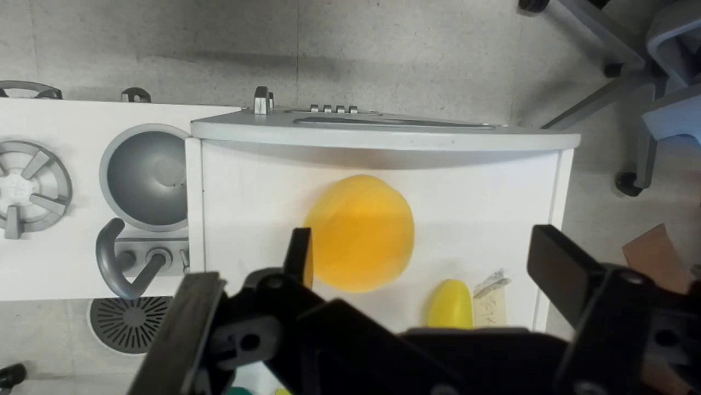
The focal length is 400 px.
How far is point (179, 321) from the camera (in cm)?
9.7
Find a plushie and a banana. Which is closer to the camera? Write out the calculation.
Plushie: pixel (358, 236), depth ≈ 21.8 cm
Banana: pixel (449, 305), depth ≈ 27.4 cm
Comparison: 21.8 < 27.4
Answer: plushie
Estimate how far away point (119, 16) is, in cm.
93.5
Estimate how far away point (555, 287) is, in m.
0.14
